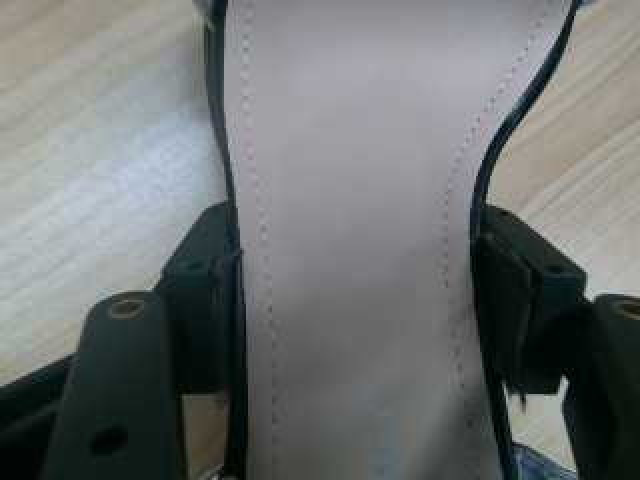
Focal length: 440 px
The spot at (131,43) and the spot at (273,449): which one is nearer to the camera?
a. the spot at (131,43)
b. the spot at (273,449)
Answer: b
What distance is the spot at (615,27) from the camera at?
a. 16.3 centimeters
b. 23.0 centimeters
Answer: a
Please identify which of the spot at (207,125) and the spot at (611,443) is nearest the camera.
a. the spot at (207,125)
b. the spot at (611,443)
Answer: b
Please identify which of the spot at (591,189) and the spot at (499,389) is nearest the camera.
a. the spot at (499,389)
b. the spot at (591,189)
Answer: a
